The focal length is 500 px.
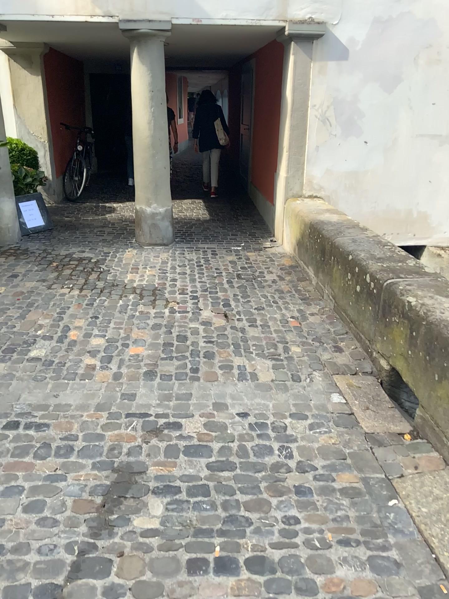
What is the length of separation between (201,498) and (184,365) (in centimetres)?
116

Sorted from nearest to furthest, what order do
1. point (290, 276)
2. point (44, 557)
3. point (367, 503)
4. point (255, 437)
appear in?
point (44, 557)
point (367, 503)
point (255, 437)
point (290, 276)

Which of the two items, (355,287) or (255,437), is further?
(355,287)

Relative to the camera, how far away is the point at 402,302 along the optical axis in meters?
2.79

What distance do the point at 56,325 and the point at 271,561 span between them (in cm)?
242

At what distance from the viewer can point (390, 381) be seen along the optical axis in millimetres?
3285

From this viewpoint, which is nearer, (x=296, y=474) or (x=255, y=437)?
(x=296, y=474)

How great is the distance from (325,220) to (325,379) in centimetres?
200

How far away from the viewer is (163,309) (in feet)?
13.1

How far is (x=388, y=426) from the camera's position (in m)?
2.68

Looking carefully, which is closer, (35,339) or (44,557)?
(44,557)

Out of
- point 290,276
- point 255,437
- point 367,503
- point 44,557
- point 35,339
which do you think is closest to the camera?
point 44,557

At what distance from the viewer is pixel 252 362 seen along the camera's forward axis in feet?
10.6

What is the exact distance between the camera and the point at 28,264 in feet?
16.3

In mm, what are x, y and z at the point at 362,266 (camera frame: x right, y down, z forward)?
(948, -179, 3396)

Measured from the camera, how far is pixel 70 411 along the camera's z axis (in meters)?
2.65

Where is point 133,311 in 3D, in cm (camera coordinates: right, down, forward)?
(-71, 14, 393)

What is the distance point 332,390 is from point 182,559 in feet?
4.80

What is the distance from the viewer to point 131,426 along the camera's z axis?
255 centimetres

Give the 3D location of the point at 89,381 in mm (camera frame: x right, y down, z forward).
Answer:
(-799, 525, 2951)

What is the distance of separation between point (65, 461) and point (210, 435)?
70cm

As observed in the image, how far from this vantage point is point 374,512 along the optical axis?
6.84 ft

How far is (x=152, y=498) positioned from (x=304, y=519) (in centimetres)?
63
